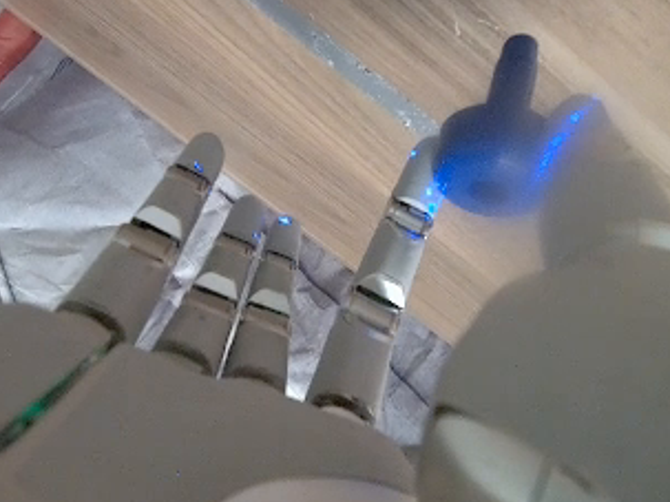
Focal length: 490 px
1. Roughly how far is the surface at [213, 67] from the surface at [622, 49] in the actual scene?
0.242 meters
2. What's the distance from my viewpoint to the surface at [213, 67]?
0.332 meters
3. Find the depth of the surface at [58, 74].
0.463 meters
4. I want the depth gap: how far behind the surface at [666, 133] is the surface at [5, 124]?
0.242 meters
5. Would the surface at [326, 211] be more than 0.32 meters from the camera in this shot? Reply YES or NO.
YES
